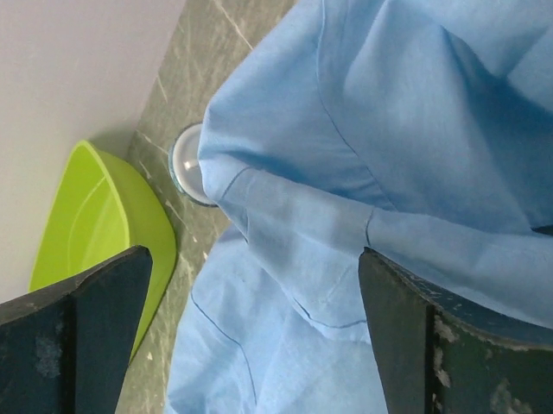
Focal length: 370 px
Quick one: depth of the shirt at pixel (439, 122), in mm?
169 mm

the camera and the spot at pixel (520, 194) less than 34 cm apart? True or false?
true

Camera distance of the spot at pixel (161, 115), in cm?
53.8 cm

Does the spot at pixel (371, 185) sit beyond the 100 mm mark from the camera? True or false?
true

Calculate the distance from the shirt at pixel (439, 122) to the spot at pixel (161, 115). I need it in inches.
17.8 in

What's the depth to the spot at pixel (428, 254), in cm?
13.5 cm

